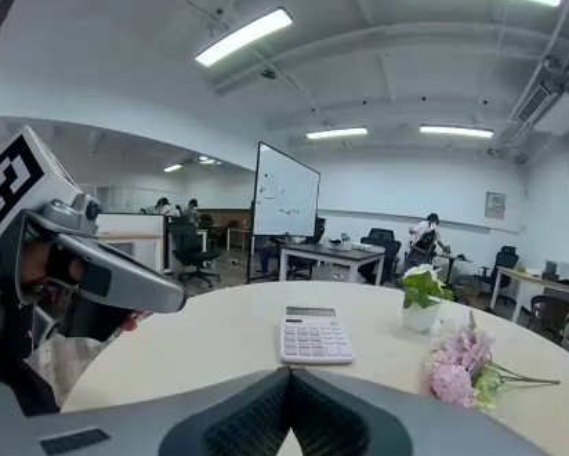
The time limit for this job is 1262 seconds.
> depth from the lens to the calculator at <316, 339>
32 cm
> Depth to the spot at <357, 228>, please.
496 cm
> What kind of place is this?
It is an office-like room with desks, chairs and ceiling lights.
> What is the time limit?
1262 seconds
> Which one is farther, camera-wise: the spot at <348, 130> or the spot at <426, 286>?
the spot at <348, 130>
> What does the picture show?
A gripper's view of a round table with a calculator, a small potted plant and pink flowers, in a large room with desks, chairs and a whiteboard.
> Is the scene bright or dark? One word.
Bright
